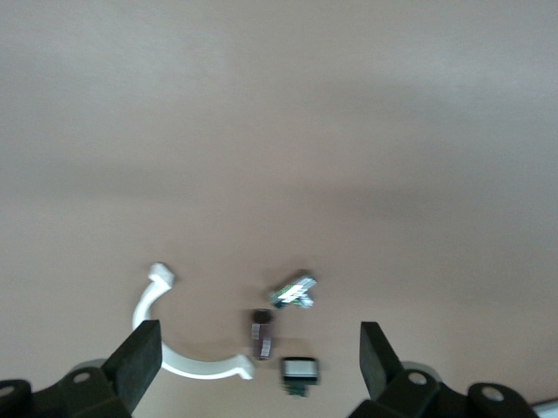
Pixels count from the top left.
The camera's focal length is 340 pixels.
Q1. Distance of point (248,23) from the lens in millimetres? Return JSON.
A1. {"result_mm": 318}

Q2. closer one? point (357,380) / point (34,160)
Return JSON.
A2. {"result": "point (34,160)"}

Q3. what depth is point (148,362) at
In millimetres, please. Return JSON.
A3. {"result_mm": 136}

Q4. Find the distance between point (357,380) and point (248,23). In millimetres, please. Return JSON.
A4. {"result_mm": 480}

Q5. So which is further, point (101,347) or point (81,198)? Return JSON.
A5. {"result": "point (101,347)"}

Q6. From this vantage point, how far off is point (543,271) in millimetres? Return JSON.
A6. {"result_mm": 429}

